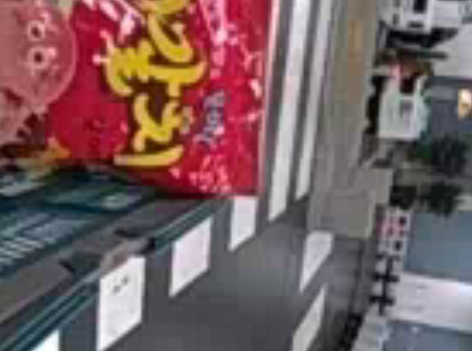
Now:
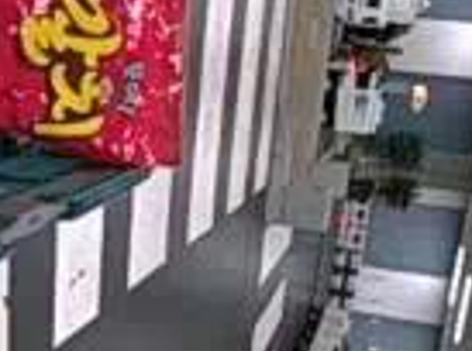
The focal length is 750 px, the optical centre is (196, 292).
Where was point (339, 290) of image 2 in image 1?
[379, 297]
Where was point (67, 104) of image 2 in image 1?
[148, 135]
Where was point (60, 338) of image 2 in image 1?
[103, 345]
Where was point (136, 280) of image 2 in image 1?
[178, 287]
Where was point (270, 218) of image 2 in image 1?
[311, 225]
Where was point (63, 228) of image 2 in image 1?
hidden
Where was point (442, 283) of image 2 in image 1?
out of view
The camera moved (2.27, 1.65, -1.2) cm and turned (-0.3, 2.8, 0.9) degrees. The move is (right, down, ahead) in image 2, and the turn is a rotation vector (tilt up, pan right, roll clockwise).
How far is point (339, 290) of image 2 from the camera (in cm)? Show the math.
Same point in image 1: (379, 297)
Lens distortion: small
Without the rotation = (379, 297) rotated by (0.3, -2.8, -0.9) degrees = (341, 290)
Parallax in x = 341 - 339 = 2 px, too small to triangulate
Depth ≈ 1425.0 cm
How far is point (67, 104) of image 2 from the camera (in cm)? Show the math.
Same point in image 1: (148, 135)
Lens distortion: small
Without the rotation = (148, 135) rotated by (0.3, -2.8, -0.9) degrees = (108, 131)
Parallax in x = 108 - 67 = 41 px
Pixels from centre = 108 - 196 = -88 px
Depth = (focal length × move right - pixels from centre × move ahead) / parallax = (750 × 2.27 - (-88) × (-1.2)) / 41 = (1702.5 - 105.6) / 41 = 1596.9 / 41 = 38.9 cm
